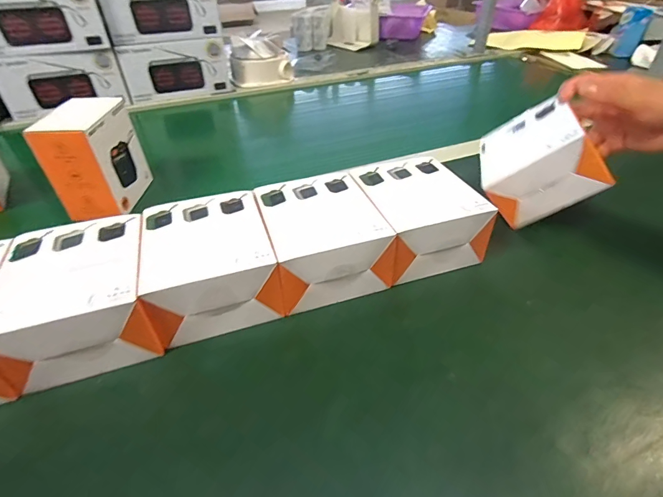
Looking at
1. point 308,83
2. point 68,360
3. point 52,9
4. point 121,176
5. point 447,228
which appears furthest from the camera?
point 308,83

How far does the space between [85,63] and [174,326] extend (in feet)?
2.006

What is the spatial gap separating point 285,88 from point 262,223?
1.962ft

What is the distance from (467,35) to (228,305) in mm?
1242

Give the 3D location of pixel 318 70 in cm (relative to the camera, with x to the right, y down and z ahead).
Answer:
(-3.2, -42.9, 89.7)

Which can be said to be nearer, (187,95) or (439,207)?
(439,207)

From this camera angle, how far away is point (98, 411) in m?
0.259

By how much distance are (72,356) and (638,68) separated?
46.98 inches

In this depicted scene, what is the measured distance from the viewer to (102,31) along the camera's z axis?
0.630m

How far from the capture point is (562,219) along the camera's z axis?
16.35 inches

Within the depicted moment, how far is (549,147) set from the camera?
35.2cm

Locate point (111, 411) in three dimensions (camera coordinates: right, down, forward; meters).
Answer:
(-0.153, 0.113, 0.260)

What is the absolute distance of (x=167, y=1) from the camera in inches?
25.56

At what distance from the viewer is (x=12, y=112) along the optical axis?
647 mm

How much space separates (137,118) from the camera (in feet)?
2.406

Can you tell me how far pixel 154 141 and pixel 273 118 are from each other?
260 mm

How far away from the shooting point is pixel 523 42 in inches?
40.02

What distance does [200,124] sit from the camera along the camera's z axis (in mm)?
795

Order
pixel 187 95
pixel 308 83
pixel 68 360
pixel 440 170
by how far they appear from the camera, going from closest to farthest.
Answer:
pixel 68 360 < pixel 440 170 < pixel 187 95 < pixel 308 83

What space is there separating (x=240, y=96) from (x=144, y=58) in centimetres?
18.5

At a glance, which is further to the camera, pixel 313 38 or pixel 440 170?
pixel 313 38

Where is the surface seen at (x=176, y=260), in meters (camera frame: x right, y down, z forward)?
(-0.117, 0.009, 0.282)

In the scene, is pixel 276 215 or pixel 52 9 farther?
pixel 52 9
